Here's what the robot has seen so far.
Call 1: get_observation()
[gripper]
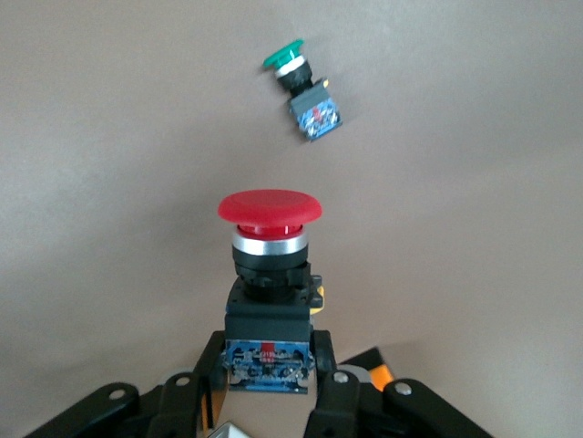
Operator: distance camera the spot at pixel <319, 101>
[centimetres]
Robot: 29.5 centimeters
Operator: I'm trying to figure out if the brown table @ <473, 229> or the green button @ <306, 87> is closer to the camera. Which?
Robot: The green button
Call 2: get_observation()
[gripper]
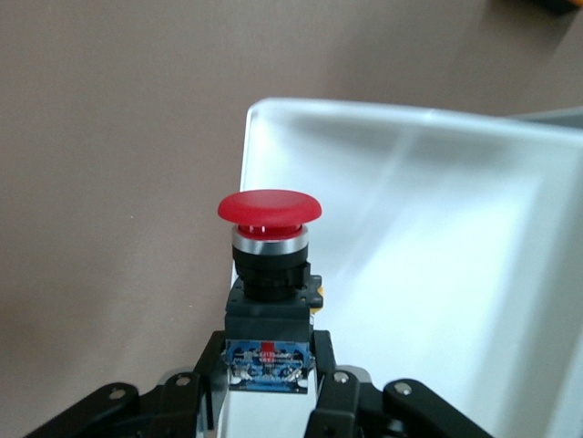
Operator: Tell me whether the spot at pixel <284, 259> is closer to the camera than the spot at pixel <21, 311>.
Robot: Yes
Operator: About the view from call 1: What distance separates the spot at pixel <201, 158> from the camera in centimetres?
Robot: 33.5 centimeters
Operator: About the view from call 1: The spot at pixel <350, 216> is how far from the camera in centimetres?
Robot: 35.8 centimeters
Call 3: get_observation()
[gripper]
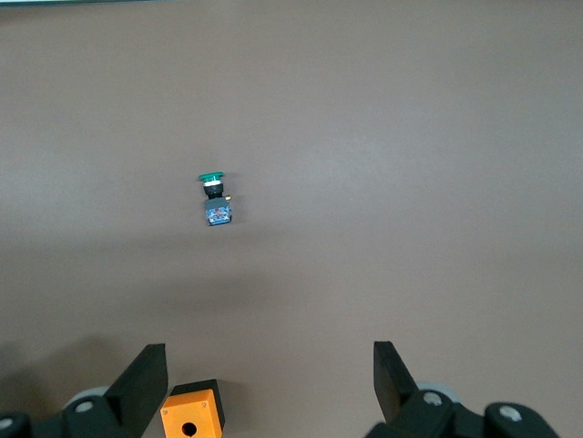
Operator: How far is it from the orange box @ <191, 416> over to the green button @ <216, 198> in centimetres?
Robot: 32.4 centimeters
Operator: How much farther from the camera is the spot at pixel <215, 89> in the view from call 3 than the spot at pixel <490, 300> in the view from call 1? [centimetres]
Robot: 14.3 centimeters
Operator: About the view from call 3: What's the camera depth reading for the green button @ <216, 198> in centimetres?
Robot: 52.8 centimeters
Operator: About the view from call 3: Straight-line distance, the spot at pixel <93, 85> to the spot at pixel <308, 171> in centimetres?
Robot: 35.8 centimeters
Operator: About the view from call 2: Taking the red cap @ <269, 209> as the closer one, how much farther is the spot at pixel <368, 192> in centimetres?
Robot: 16.1 centimeters
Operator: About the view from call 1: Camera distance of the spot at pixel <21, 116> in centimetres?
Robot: 31.7 centimeters
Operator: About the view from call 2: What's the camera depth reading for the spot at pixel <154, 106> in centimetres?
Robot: 31.8 centimeters
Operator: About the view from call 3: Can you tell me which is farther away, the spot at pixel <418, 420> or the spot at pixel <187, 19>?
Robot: The spot at pixel <187, 19>
